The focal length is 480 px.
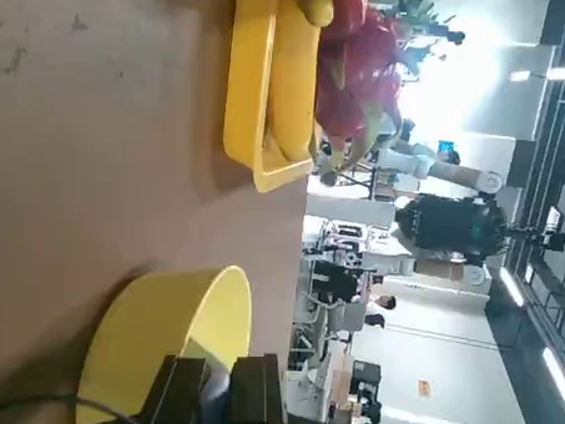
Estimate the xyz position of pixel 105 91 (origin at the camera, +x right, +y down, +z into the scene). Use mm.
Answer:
(-69, -47, 186)

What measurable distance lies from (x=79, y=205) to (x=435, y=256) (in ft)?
7.52

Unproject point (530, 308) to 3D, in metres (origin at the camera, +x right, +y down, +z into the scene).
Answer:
(3.002, 1.179, 5.986)

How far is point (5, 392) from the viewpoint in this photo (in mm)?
152

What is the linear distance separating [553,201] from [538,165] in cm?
48.1

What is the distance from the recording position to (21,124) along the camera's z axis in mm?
145

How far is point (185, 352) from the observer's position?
18.2 cm

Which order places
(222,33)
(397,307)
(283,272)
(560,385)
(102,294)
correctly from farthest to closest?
(397,307), (560,385), (283,272), (222,33), (102,294)

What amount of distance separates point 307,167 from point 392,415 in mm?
5633

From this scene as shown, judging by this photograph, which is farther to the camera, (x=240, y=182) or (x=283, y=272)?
(x=283, y=272)

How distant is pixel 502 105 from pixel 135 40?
6.46 m

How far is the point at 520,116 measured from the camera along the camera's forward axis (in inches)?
233.74

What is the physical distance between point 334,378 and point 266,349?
2.15 m

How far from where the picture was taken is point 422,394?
5663 mm

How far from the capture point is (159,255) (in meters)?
0.25

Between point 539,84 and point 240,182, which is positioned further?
point 539,84

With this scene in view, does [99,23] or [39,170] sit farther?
[99,23]

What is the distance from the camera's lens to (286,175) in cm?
39.7

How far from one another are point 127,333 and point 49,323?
31mm

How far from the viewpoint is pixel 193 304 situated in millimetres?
191

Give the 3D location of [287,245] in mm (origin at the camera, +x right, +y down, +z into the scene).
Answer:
(6, 43, 630)

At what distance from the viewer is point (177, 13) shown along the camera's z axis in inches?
9.32

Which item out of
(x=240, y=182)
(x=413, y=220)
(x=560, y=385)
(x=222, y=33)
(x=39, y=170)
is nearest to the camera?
(x=39, y=170)
